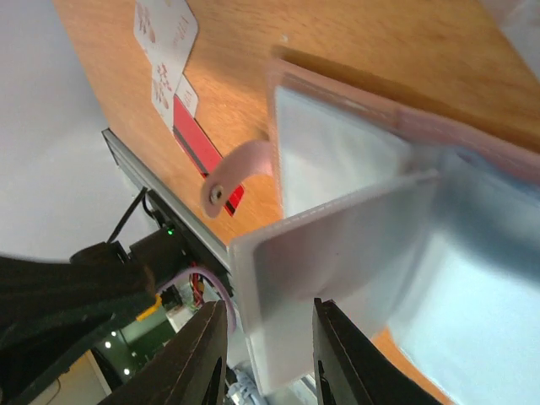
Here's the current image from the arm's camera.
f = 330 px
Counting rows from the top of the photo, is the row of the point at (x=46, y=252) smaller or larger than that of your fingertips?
Smaller
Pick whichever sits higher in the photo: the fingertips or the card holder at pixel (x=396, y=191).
The card holder at pixel (x=396, y=191)
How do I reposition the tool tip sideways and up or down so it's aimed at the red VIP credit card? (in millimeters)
Left: 58mm and up: 7mm
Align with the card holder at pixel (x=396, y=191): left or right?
Right
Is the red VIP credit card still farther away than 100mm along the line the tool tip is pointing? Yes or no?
Yes
